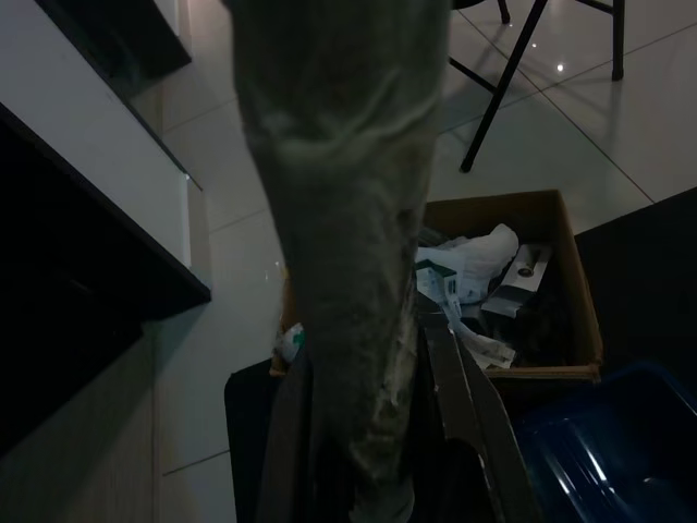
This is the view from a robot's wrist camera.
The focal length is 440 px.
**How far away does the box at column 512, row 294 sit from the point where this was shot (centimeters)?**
62.6 centimeters.

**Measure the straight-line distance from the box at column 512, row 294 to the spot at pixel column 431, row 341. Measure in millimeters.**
598 millimeters.

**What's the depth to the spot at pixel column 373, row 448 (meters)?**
0.065 meters.

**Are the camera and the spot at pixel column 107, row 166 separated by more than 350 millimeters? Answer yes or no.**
Yes.

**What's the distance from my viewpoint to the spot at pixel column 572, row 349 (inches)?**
22.8 inches.

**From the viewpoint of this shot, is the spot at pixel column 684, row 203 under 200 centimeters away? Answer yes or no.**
Yes.

